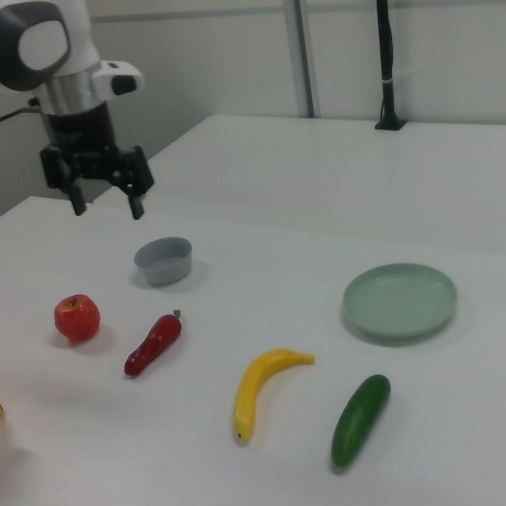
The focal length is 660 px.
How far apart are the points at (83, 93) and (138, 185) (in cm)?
13.9
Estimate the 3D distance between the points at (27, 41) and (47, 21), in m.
0.04
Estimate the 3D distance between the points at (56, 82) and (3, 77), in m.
0.10
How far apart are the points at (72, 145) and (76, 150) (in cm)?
0.8
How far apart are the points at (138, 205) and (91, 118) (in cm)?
13.7
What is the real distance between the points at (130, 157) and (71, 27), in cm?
17.1
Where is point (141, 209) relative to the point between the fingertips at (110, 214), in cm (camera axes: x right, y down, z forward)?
5.1, -0.4, -2.6
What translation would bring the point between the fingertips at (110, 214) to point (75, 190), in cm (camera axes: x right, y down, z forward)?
-4.7, -3.3, -1.0
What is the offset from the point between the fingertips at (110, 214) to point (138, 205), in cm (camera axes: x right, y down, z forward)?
4.8, -1.0, -3.2
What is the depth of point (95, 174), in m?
0.90
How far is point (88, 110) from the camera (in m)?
0.83
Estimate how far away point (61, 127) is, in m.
0.83
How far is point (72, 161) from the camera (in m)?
0.90
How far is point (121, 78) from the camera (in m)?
0.83
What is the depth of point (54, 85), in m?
0.79
